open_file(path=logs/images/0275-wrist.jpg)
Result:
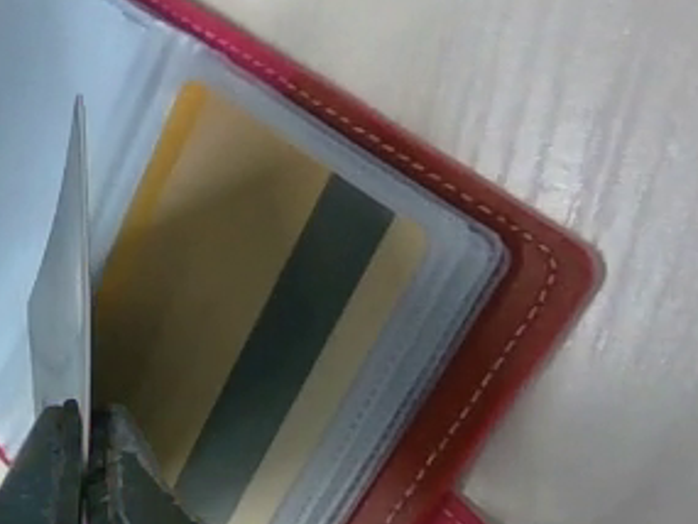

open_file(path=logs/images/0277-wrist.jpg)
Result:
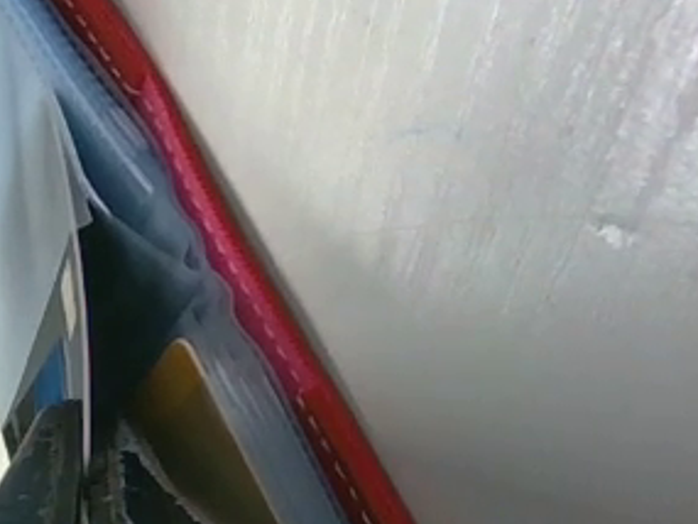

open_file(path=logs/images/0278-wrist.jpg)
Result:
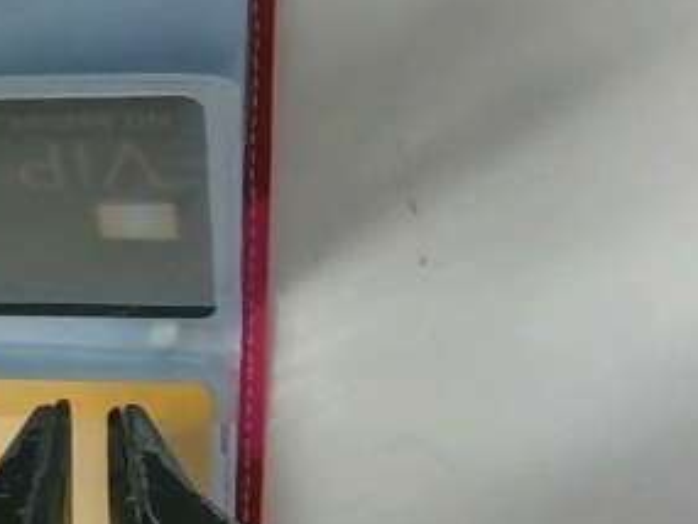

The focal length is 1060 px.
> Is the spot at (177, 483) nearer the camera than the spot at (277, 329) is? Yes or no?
Yes
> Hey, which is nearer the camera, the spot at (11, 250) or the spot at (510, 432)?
The spot at (11, 250)
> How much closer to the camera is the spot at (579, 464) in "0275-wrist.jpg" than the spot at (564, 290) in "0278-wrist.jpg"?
1.1 inches
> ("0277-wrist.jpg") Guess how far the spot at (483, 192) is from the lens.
About 3.8 inches
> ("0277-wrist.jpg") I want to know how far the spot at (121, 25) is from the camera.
About 5.2 inches
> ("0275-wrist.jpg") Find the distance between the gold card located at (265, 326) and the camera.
About 6.7 inches
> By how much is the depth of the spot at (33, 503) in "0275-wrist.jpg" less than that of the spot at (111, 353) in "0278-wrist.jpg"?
2.8 inches
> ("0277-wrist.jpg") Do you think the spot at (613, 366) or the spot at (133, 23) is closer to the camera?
The spot at (613, 366)
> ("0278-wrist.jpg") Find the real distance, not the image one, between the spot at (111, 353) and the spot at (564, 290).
About 2.9 inches
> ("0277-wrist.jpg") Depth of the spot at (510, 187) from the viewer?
About 3.8 inches
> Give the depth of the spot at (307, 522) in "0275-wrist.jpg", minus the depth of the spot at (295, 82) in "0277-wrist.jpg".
2.2 inches
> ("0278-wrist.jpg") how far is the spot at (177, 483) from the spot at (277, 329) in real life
About 2.8 inches
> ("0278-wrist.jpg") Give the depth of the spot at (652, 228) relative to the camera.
About 7.3 inches
